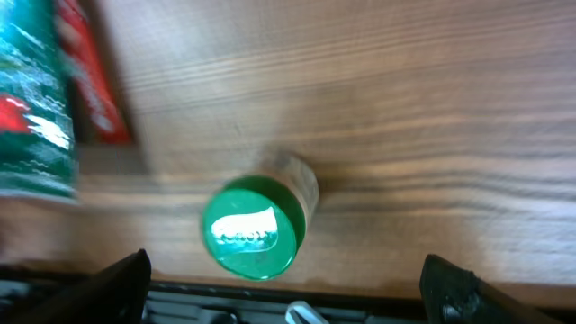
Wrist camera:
- If I'm facing the camera, should I look to my left or right of the dark green pouch at x=39, y=166 to find the green-lidded jar at x=256, y=216?
- Left
- Which way does the dark green pouch at x=39, y=166 travel if it's shoved inward, toward the photo's middle, left or right?
- Right
- Would the green-lidded jar at x=256, y=216 need a longer hook than the dark green pouch at x=39, y=166 to pull it in to the camera?
- No
- A scanner reads this picture one horizontal line at a time, beginning with the top line. Which of the dark green pouch at x=39, y=166 or the green-lidded jar at x=256, y=216 does it reach first?
- The dark green pouch
